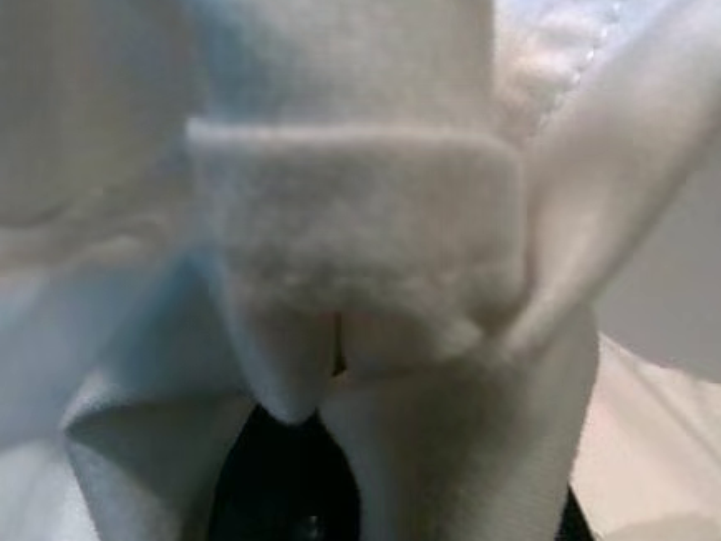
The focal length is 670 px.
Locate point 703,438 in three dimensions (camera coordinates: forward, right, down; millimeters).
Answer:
(304, 148, 73)

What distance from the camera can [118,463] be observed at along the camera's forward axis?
73mm

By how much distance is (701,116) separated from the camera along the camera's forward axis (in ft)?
0.206

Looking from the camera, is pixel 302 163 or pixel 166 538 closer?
pixel 302 163

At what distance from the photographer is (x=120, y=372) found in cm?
7.3

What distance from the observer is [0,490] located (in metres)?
0.107

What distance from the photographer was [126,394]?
0.073m

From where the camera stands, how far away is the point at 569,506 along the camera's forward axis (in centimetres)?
6.8

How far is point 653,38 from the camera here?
0.066 m

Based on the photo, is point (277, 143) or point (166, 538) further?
point (166, 538)

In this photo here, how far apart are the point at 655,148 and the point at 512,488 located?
0.033 m

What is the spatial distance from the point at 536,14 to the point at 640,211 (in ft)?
0.078

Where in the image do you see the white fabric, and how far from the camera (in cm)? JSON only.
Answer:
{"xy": [348, 218], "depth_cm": 5.2}

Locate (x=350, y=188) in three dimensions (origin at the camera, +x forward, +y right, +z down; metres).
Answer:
(0.052, -0.001, -0.006)

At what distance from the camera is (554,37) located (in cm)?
6.9

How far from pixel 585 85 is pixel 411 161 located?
24 millimetres
